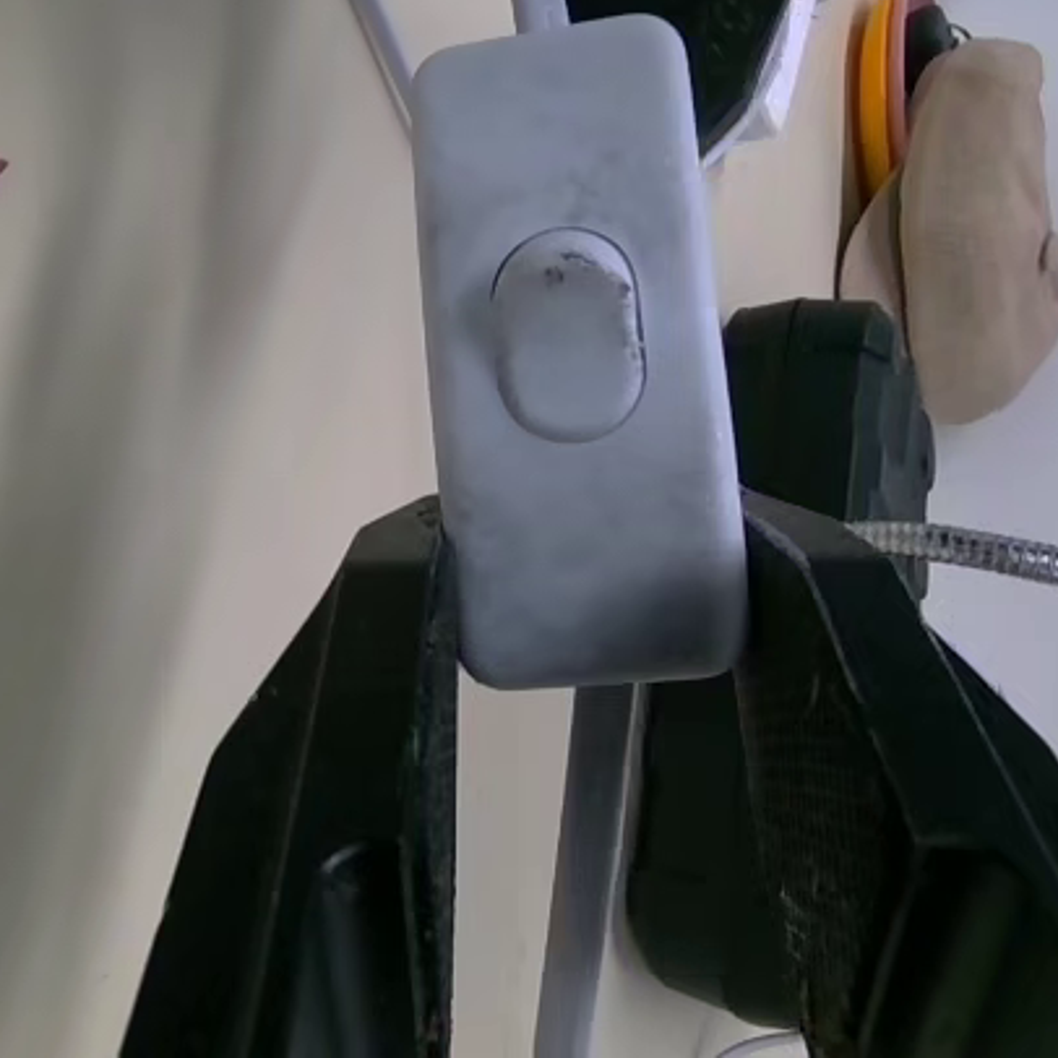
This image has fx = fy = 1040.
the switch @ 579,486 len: 0.056 m
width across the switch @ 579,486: 0.024 m
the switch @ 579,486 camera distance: 0.082 m
